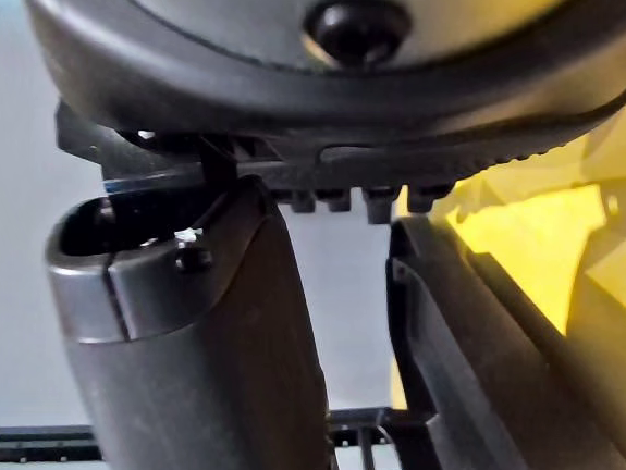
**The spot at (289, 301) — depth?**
Roughly 0.078m.

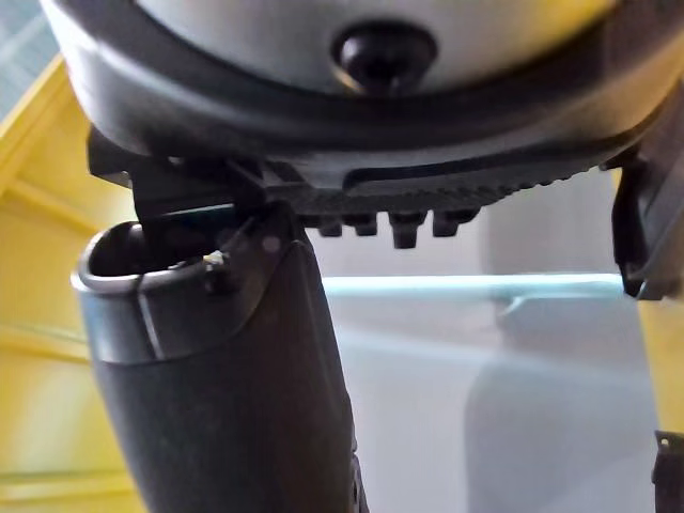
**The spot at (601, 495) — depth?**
Roughly 0.217m.

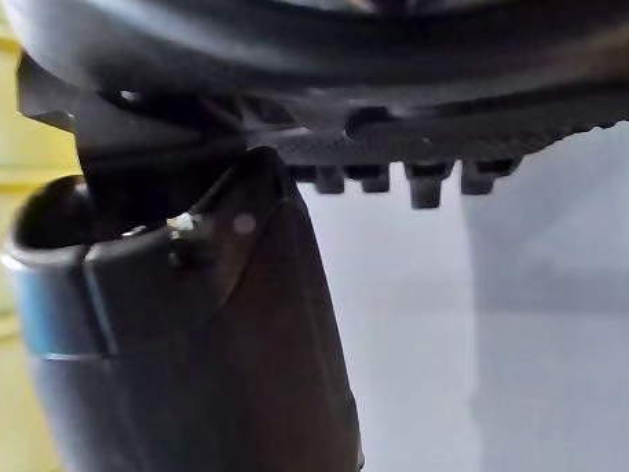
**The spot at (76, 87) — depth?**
Roughly 0.066m.

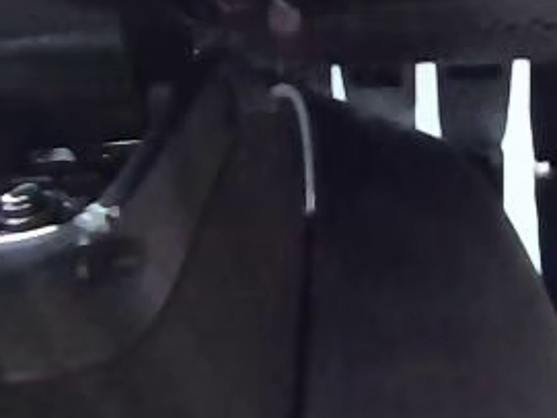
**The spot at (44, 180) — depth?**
Roughly 0.064m.

